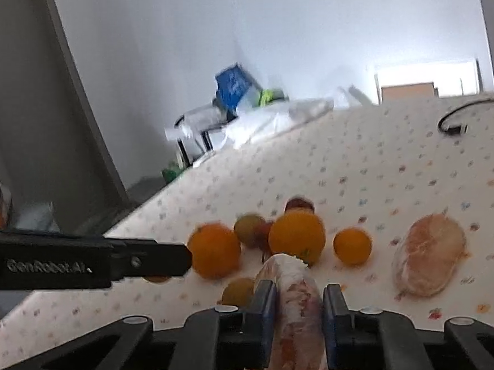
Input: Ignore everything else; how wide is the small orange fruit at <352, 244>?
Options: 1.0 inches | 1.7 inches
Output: 1.0 inches
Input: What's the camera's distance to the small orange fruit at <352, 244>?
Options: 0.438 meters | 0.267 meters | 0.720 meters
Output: 0.267 meters
